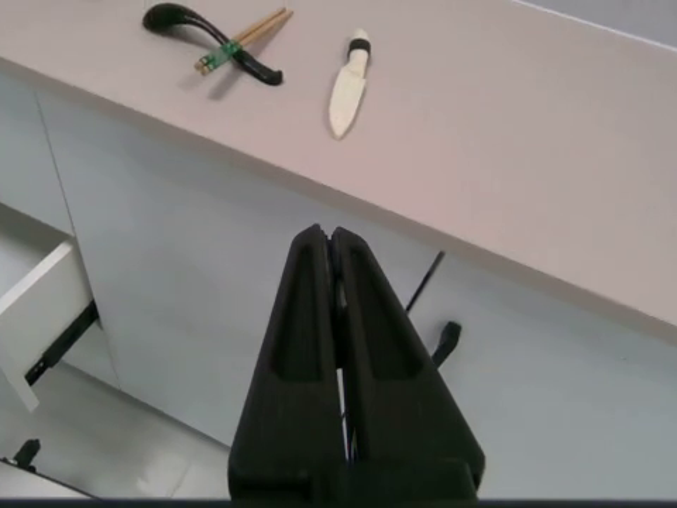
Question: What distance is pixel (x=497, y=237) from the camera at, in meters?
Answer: 0.363

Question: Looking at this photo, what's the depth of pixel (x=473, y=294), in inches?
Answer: 16.2

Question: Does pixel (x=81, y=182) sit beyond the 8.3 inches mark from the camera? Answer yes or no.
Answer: Yes.

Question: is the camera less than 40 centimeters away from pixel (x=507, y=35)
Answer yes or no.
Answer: No.

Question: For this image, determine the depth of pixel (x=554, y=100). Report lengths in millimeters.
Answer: 541

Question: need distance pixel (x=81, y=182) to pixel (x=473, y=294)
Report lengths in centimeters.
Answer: 41.2

